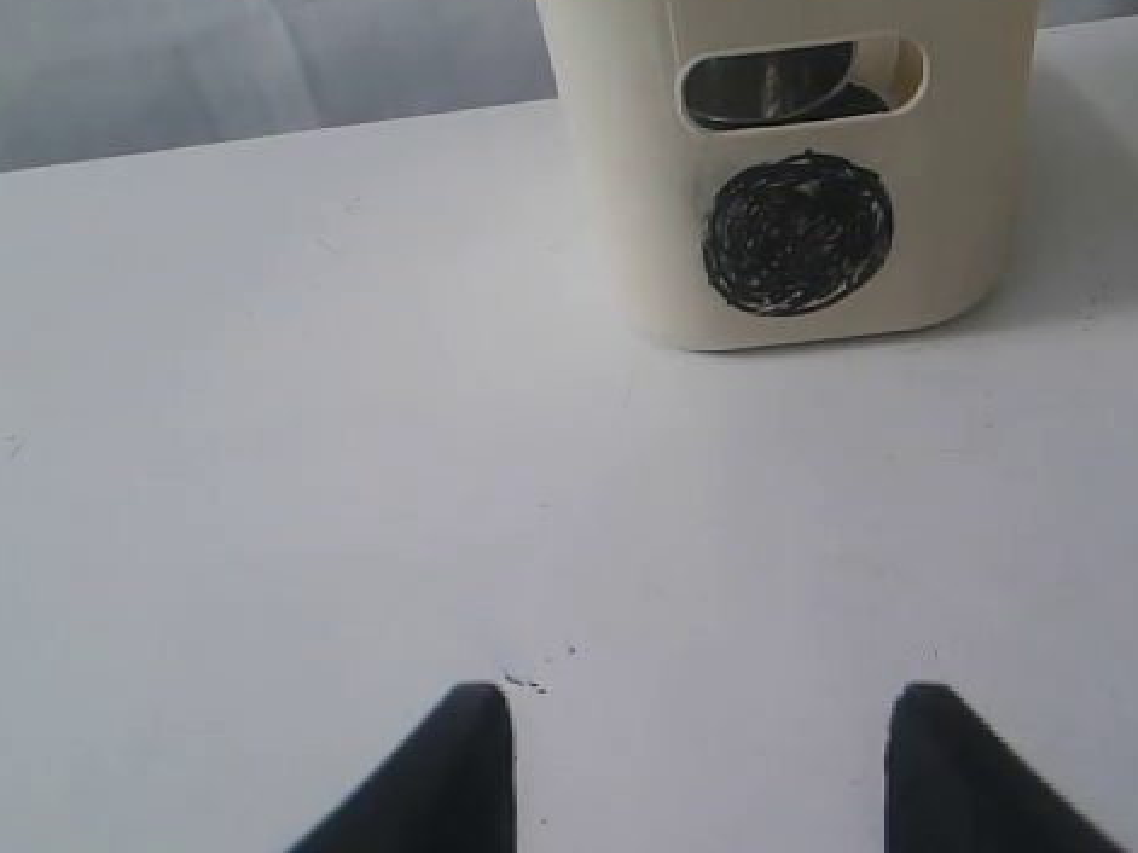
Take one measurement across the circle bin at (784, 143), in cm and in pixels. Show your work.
Physical span ≈ 15.3 cm
Edges: (576, 138), (1020, 138)
Apparent span = 1020 − 576 = 444 px
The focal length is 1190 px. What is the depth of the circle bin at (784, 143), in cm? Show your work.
Distance from the camera = focal length × physical span / apparent span = 1190 × 15.3 / 444 = 41.0 cm
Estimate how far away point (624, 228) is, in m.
0.42
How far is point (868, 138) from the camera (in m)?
0.39
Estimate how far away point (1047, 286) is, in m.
0.47
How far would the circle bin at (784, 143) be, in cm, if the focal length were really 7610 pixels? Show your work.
Distance from the camera = focal length × physical span / apparent span = 7610 × 15.3 / 444 = 262.2 cm
